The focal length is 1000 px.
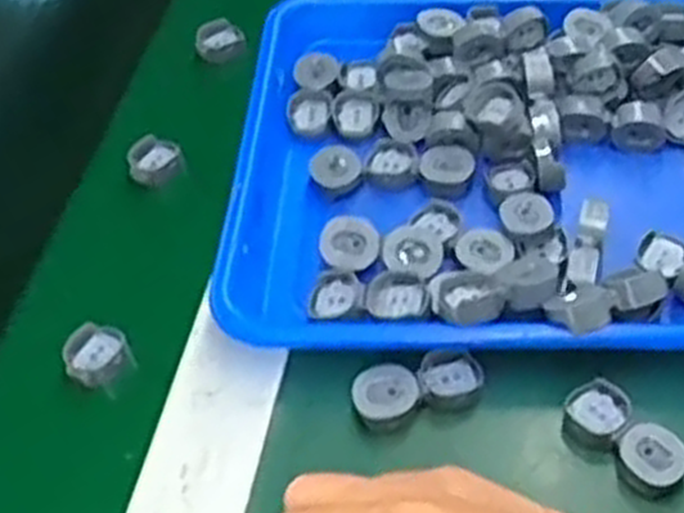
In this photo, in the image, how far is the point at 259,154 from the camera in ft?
1.708

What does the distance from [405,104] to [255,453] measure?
19.7cm

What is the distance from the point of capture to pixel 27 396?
489 mm

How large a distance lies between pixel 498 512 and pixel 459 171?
20.4cm

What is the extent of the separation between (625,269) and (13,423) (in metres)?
0.291

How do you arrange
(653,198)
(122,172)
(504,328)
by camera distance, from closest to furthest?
(504,328), (653,198), (122,172)

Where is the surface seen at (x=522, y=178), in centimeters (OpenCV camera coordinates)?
(9.2, -4.0, 50.4)

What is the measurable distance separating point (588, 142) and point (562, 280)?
10.1 centimetres

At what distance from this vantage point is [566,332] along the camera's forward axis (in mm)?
427

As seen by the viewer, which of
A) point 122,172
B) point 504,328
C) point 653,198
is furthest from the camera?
point 122,172

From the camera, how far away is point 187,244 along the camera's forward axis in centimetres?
53.5

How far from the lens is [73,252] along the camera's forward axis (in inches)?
21.13

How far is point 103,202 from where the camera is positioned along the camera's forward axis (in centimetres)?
55.7

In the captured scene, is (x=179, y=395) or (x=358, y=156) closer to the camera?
(x=179, y=395)

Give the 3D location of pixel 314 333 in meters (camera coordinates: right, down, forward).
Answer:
(-0.012, 0.034, 0.454)

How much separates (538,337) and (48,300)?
0.247 meters

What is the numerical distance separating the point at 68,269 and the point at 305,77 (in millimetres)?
164

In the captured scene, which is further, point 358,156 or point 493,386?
point 358,156

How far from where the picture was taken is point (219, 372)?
18.48 inches

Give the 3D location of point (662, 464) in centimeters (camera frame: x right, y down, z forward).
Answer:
(13.2, 8.5, 40.7)

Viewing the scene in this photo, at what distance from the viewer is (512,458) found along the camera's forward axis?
1.444 feet

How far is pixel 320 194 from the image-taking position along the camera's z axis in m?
0.521
